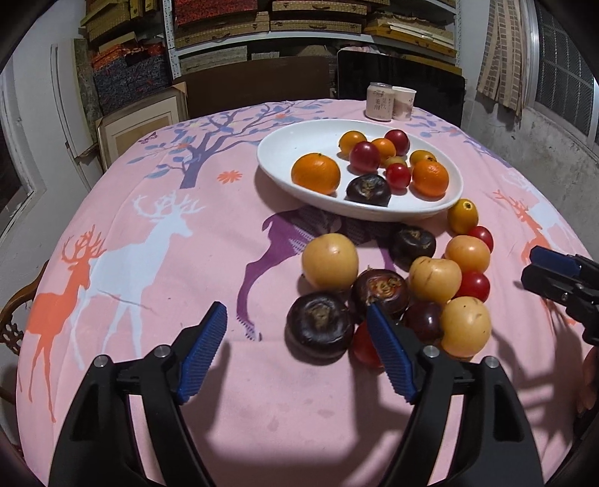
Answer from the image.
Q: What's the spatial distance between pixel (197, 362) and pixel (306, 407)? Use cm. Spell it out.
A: seven centimetres
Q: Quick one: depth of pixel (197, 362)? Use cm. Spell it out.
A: seven centimetres
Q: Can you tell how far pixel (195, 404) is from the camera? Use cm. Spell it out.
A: eleven centimetres
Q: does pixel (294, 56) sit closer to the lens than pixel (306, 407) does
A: no
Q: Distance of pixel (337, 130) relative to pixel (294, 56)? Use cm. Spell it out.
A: one hundred sixteen centimetres
